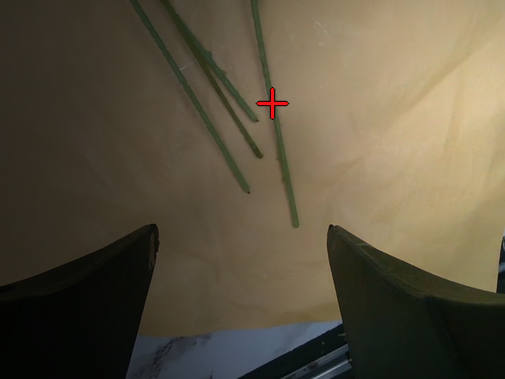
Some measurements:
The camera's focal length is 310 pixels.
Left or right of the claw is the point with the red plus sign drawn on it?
right
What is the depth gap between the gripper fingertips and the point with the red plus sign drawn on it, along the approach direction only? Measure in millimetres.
133 millimetres
